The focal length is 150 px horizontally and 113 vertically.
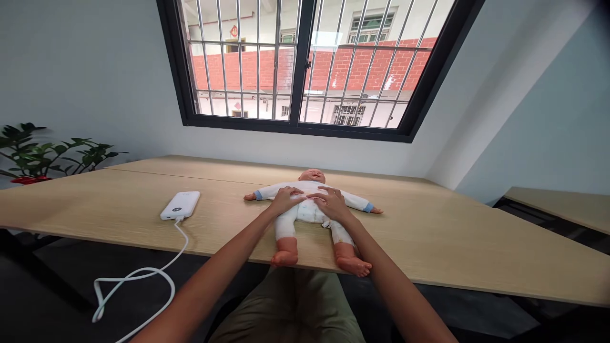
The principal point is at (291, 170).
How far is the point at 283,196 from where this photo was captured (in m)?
0.42

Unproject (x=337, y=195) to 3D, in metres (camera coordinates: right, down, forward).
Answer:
(0.135, 0.096, 0.439)

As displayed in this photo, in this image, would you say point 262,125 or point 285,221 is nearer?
point 285,221

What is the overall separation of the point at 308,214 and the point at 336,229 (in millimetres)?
83

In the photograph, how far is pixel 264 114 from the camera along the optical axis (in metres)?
4.03

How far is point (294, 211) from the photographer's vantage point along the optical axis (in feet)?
1.36

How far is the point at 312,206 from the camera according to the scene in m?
0.43

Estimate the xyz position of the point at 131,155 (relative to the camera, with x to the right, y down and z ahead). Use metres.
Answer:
(-1.395, -0.180, 1.312)

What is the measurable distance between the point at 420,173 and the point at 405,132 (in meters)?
0.36

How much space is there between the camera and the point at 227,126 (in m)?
0.93

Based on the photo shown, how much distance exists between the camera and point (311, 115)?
4.37 meters

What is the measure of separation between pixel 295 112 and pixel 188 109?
65.9cm

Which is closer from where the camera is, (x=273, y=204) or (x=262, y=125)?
(x=273, y=204)

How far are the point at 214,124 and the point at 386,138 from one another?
3.656ft

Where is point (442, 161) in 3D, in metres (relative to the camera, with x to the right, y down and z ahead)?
(0.893, -0.070, 0.895)

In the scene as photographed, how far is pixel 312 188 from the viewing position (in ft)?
1.70

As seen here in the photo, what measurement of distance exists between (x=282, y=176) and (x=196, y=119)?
72.9 cm

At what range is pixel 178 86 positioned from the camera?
0.86 m

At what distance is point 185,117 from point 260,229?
1.06 metres

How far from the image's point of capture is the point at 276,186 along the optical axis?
553 millimetres
